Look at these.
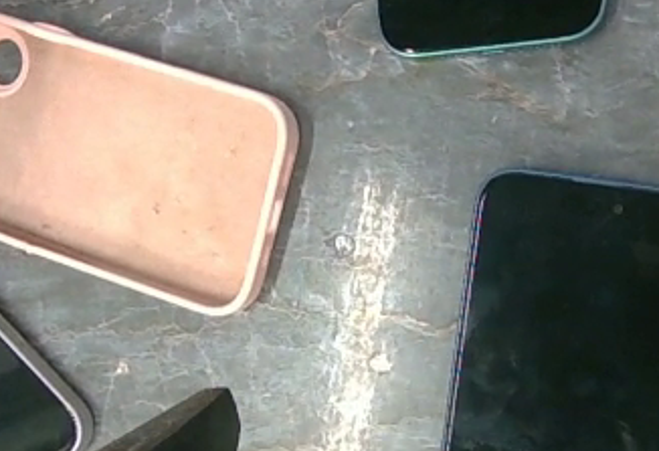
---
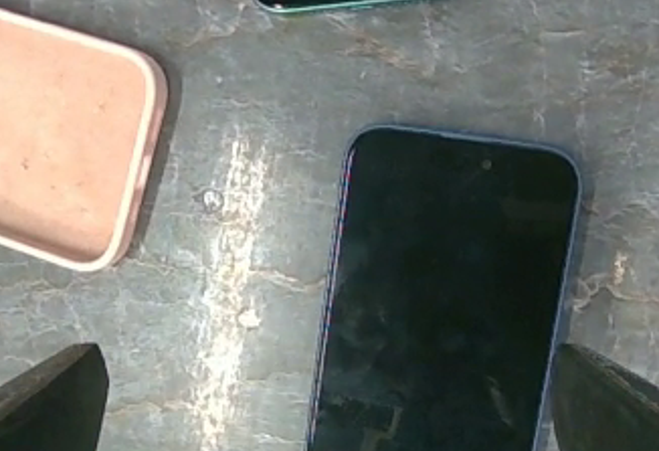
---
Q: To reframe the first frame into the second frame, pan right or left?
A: right
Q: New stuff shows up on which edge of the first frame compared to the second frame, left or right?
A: left
